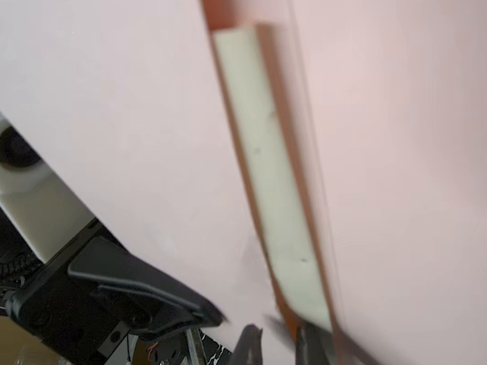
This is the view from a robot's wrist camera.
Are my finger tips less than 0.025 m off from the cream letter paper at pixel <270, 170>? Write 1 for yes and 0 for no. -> 0
